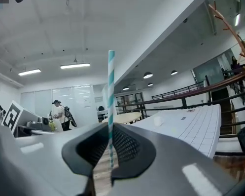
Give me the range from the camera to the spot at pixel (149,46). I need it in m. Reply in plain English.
I'd estimate 1.39 m.
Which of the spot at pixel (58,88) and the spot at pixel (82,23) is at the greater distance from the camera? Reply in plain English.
the spot at pixel (58,88)
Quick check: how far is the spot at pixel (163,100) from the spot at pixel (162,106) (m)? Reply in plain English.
6.88 m
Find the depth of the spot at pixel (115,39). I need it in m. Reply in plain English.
2.58 m.
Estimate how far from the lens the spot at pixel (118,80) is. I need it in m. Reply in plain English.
I'd say 3.33 m.
